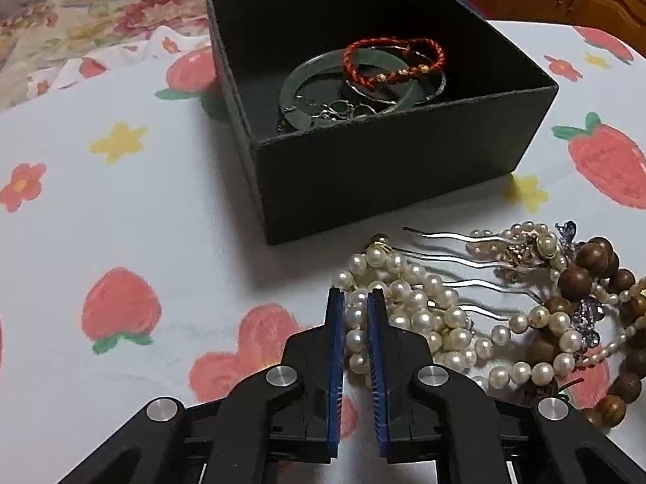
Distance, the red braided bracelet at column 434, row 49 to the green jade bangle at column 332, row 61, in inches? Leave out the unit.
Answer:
2.3
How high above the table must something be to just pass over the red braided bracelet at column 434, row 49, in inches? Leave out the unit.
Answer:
1.3
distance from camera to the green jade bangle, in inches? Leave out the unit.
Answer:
8.3
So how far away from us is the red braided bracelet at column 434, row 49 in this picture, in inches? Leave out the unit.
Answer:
8.0
